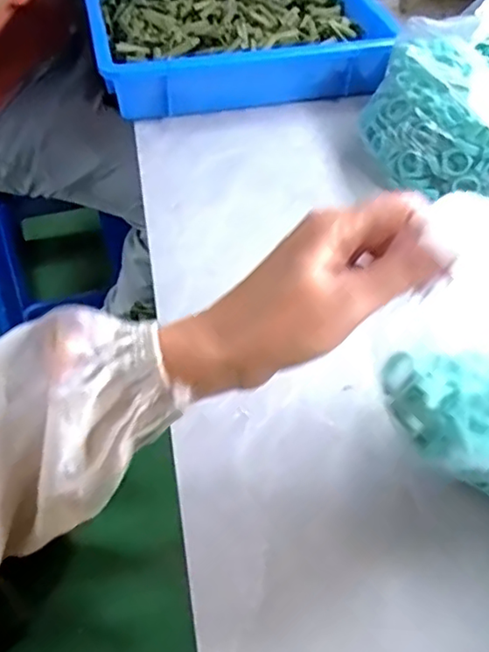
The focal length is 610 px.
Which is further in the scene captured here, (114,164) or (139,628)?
(139,628)

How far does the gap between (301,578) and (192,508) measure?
0.084 metres

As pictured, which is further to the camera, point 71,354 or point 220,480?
point 220,480

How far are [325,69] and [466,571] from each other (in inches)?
23.13

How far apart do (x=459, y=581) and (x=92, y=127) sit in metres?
0.795

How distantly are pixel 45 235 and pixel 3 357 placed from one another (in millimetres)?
1453

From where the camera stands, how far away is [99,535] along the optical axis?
1.137 metres

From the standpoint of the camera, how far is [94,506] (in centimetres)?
29.4

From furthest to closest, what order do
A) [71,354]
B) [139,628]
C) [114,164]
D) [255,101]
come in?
1. [139,628]
2. [114,164]
3. [255,101]
4. [71,354]

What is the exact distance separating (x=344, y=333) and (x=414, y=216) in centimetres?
6.9

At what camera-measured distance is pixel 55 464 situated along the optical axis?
27.5cm

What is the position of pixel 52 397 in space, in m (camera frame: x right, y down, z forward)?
(-0.084, 0.031, 0.267)

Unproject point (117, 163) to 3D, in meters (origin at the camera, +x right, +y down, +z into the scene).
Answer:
(-0.196, -0.252, 0.924)

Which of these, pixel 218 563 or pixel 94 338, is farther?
pixel 218 563

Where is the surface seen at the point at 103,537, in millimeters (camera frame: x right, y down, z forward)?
(-261, 390, 1137)

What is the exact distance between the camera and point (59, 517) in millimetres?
288

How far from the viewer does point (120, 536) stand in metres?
1.139

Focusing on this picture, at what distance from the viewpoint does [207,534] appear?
40.0 centimetres

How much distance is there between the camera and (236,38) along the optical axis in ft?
2.479

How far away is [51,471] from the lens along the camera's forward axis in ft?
0.902

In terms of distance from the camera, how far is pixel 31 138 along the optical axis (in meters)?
0.915

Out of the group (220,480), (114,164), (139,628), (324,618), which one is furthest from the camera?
(139,628)

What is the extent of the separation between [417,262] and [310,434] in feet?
0.643
